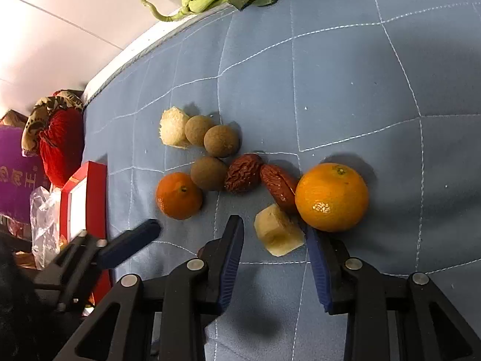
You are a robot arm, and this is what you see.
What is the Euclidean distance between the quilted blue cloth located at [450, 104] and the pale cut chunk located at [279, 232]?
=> 4.1in
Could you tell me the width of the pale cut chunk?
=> 0.7in
